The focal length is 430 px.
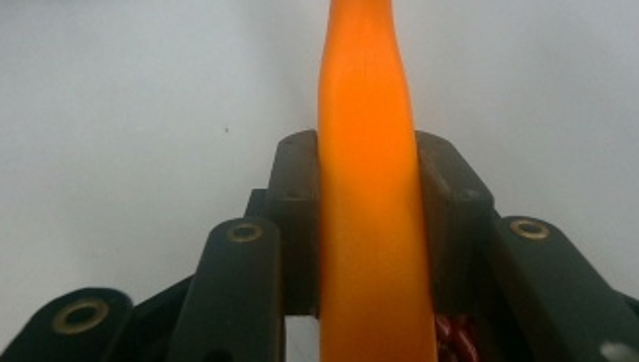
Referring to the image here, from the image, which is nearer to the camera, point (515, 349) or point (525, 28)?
point (515, 349)

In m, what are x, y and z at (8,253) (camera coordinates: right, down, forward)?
(-0.123, 0.029, 0.171)

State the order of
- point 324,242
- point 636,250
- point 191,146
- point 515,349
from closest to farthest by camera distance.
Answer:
point 515,349, point 324,242, point 636,250, point 191,146

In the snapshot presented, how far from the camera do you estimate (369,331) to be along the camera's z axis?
80mm

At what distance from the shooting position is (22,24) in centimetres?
21.0

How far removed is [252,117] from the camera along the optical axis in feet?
0.583

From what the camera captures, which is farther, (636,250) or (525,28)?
(525,28)

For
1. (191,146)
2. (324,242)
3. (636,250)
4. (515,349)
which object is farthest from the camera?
(191,146)

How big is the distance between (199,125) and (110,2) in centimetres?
8.8

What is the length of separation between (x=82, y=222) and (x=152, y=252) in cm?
3.3

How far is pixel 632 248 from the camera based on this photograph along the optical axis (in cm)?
14.4

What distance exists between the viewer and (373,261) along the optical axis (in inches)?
3.31

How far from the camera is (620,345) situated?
0.049m

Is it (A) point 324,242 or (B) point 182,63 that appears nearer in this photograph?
(A) point 324,242

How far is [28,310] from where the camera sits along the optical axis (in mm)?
162

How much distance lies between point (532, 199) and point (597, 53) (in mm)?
71

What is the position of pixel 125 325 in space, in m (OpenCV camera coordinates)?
(-0.027, 0.020, 0.060)

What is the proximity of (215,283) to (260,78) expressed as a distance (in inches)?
5.32

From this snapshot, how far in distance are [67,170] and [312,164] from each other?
0.137 meters

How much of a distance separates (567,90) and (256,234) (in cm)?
15.0

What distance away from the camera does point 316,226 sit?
80 millimetres

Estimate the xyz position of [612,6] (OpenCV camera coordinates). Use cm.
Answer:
(12.6, -7.5, 17.6)

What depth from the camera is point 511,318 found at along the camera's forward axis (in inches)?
2.63
